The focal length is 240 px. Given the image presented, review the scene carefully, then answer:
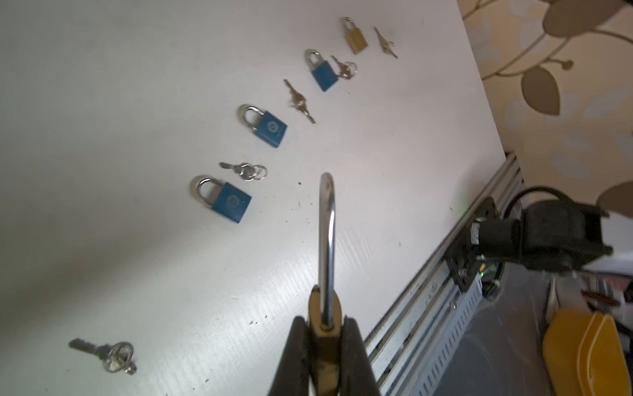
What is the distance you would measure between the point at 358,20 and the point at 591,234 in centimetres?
39.3

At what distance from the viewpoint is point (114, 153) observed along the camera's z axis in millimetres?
175

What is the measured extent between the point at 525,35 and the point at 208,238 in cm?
70.4

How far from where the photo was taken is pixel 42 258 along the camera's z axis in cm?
15.1

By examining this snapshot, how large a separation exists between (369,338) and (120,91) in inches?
12.43

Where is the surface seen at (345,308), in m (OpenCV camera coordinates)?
(0.032, 0.112, 0.261)

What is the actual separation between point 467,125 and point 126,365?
56.2 centimetres

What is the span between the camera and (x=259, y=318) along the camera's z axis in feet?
0.698

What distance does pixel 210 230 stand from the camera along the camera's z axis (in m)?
0.201

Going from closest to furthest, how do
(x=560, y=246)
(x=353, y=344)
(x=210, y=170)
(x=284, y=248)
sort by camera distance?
1. (x=353, y=344)
2. (x=210, y=170)
3. (x=284, y=248)
4. (x=560, y=246)

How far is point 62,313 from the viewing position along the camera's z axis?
0.502ft

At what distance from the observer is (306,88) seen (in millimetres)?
267

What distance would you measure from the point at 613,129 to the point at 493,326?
439mm

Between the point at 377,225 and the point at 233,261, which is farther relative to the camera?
the point at 377,225

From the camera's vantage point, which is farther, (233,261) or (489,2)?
(489,2)

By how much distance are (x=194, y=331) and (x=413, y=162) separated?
32.2cm

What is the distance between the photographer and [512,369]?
0.434 metres

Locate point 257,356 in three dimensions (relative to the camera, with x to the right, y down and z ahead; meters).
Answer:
(-0.050, 0.125, 0.208)

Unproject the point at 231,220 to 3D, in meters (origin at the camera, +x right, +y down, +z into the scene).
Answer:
(-0.072, 0.018, 0.210)

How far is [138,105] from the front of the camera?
185 millimetres

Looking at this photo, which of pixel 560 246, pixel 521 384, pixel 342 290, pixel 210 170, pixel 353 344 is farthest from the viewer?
pixel 521 384

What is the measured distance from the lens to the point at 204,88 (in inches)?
8.32
